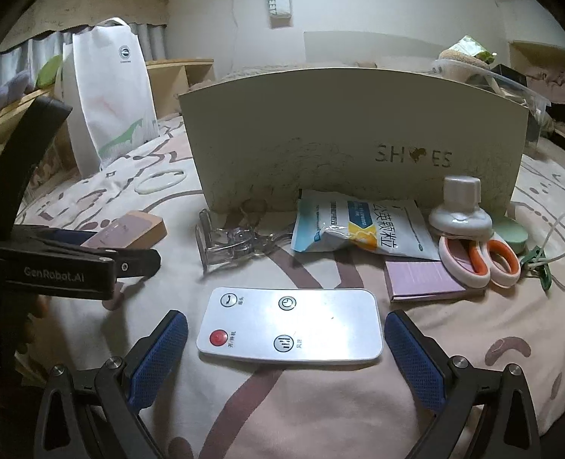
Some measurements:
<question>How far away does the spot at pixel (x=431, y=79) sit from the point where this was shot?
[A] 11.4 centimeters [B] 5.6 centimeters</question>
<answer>A</answer>
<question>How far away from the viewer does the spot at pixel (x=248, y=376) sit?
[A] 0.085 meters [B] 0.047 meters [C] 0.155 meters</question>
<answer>A</answer>
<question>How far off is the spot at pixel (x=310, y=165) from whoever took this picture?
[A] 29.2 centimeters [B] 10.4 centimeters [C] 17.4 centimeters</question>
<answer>C</answer>
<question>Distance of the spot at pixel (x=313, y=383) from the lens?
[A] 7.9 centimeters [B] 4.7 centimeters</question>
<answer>A</answer>
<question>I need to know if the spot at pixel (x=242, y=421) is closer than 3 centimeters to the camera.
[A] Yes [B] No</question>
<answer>B</answer>
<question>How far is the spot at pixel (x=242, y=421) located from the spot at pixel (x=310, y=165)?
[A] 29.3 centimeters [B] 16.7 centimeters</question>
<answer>B</answer>
